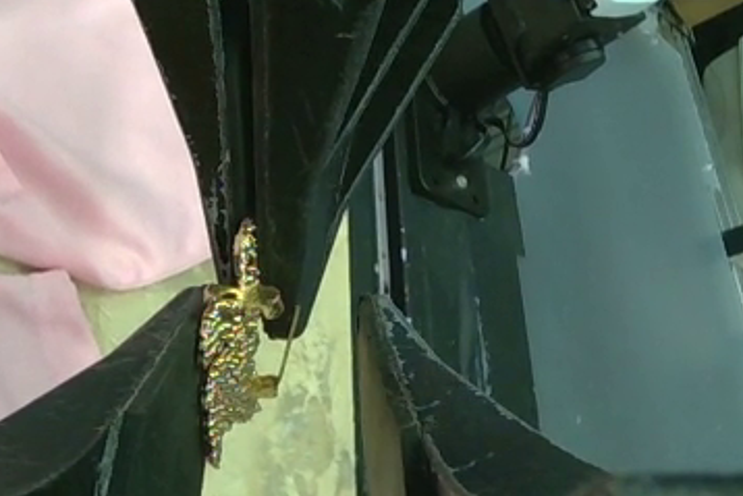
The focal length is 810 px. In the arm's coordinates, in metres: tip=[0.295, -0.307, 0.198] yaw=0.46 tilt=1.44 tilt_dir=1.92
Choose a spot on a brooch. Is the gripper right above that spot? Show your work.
Brooch: pixel (231, 351)
Where the gripper would land: (286, 308)
Error right in the image ≈ -0.011 m
Error up in the image ≈ -0.010 m
Image right, in the arm's axes = (cos(yaw), sin(yaw)) = (cos(0.46), sin(0.46)) = (0.896, 0.444)
Image up, in the arm's axes = (-sin(yaw), cos(yaw)) = (-0.444, 0.896)
Move = error right · image right + error up · image up = -0.011 · (0.896, 0.444) + (-0.010) · (-0.444, 0.896) = (-0.005, -0.014) m
Goal = tip + move = (0.295, -0.307) + (-0.005, -0.014) = (0.290, -0.321) m
Distance to move = √((-0.005)² + (-0.014)²) = 0.015 m
Lined up (within 0.02 m)? 0.015 < 0.02, so yes
